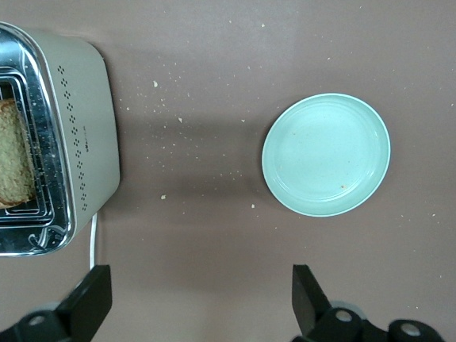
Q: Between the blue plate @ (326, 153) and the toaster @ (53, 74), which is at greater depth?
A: The blue plate, by depth.
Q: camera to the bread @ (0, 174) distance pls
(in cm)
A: Roughly 29.2 centimetres.
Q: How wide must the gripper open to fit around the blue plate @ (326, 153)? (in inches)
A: I'd estimate 7.8 inches.
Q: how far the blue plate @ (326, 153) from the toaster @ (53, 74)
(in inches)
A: Just about 15.4 inches.
